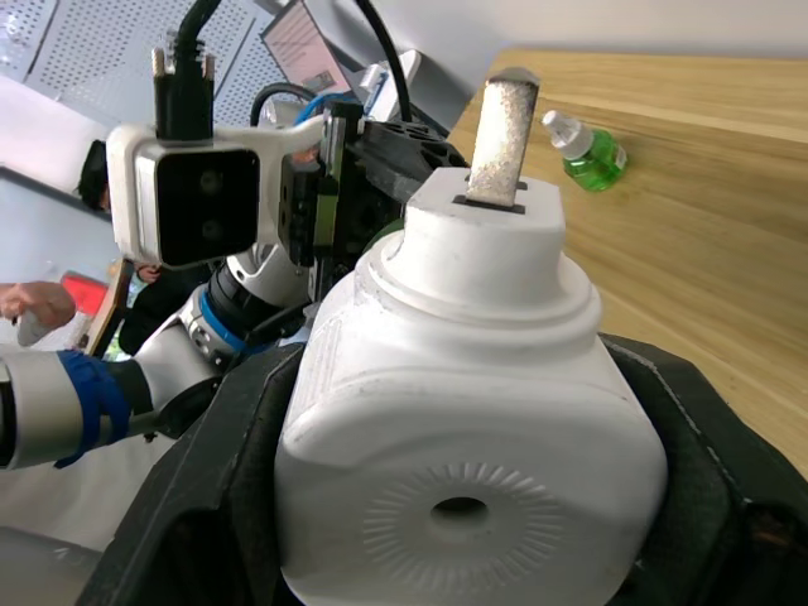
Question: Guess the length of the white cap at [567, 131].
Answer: 4.4 cm

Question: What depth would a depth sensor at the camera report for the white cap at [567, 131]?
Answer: 38.2 cm

